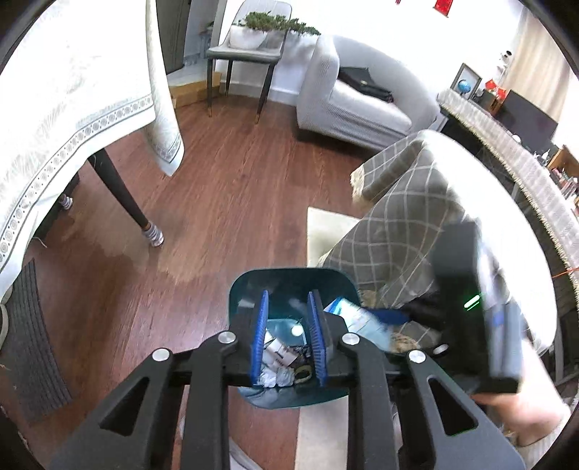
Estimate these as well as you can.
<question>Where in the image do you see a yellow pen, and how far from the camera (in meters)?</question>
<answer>This image doesn't seem to have a yellow pen in it.</answer>
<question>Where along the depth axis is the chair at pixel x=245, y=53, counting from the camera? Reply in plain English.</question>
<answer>I'd estimate 0.85 m.</answer>
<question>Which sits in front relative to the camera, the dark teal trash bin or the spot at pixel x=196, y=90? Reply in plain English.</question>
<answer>The nearer one is the dark teal trash bin.</answer>
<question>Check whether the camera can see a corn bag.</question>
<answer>Nope</answer>
